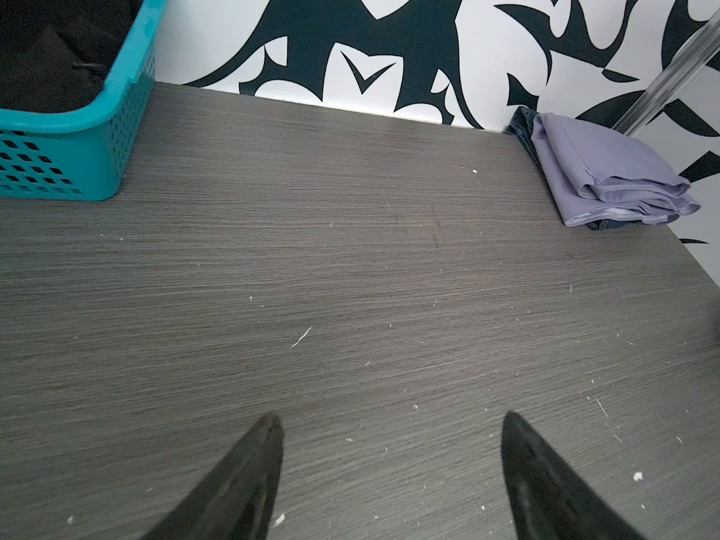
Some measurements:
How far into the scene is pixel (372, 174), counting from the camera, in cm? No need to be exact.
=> 41 cm
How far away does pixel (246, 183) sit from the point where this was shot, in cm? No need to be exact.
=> 35 cm
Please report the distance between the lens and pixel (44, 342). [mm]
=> 239 mm
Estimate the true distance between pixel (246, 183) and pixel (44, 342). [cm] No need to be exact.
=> 20 cm
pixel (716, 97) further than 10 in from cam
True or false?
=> true
